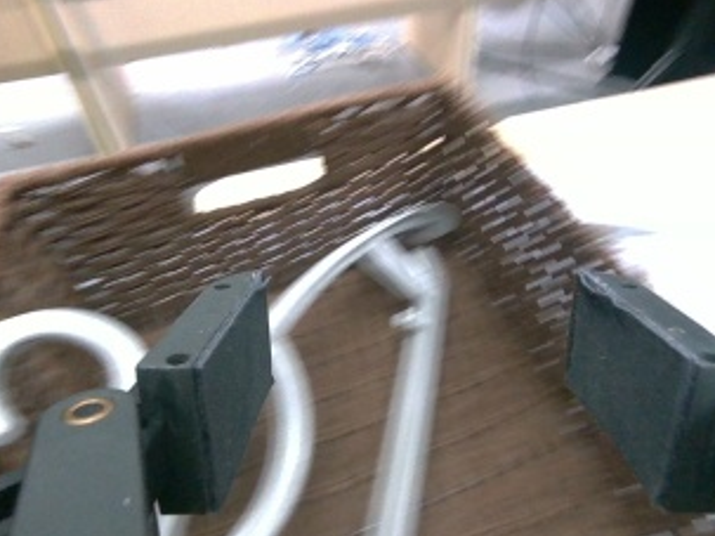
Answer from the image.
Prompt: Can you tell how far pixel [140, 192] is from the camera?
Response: Close to 28.9 centimeters.

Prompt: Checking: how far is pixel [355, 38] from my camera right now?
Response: Pixel [355, 38] sits about 217.2 centimeters away.

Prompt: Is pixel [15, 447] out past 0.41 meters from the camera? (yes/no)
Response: No.

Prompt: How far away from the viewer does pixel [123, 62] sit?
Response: Around 143.3 centimeters.

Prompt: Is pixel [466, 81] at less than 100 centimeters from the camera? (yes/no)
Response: No.

